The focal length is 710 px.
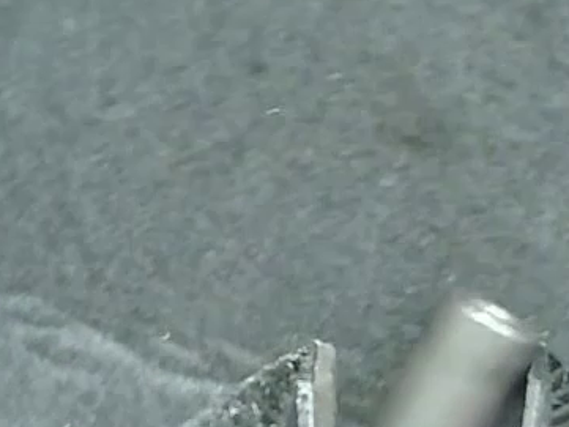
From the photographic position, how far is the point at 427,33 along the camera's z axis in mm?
143

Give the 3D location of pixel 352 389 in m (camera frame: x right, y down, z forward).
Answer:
(0.014, 0.037, 0.148)

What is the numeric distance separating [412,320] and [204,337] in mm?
47

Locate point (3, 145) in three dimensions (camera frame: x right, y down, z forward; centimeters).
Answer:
(-6.5, -1.6, 17.8)

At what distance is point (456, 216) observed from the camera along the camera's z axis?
0.461 ft

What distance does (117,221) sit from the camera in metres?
0.17

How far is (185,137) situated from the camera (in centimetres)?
16.2

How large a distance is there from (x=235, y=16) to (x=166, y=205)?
0.04 m

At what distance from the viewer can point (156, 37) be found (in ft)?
0.54

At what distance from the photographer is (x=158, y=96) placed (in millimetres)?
164

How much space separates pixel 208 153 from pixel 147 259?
0.03m

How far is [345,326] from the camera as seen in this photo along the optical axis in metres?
0.15

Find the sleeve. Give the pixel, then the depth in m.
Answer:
(449, 401), 0.119 m

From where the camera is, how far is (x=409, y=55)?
0.14 metres

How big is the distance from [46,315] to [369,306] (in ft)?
0.26

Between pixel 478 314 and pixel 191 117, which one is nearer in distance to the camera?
pixel 478 314

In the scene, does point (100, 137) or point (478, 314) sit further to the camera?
point (100, 137)

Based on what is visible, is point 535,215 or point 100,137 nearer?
point 535,215
